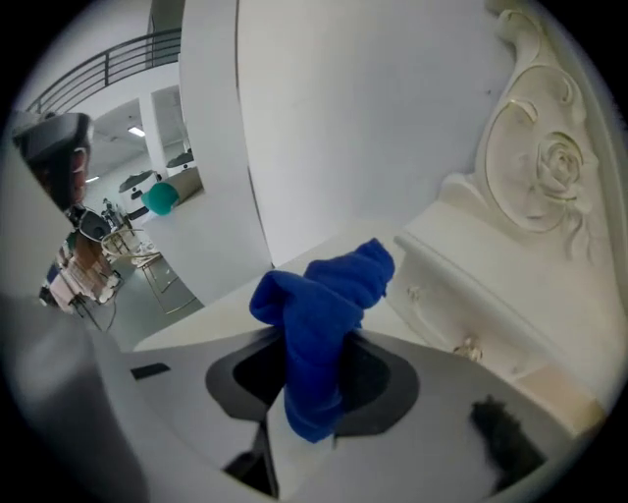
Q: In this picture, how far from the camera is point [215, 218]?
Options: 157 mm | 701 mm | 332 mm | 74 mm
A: 701 mm
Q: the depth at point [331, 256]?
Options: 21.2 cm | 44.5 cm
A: 21.2 cm
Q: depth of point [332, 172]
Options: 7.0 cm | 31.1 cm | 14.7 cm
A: 31.1 cm
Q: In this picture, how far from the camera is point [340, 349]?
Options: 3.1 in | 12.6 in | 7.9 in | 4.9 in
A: 3.1 in
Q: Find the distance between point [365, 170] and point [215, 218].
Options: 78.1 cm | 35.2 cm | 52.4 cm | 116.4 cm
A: 78.1 cm
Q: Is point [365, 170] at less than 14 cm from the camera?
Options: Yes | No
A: No
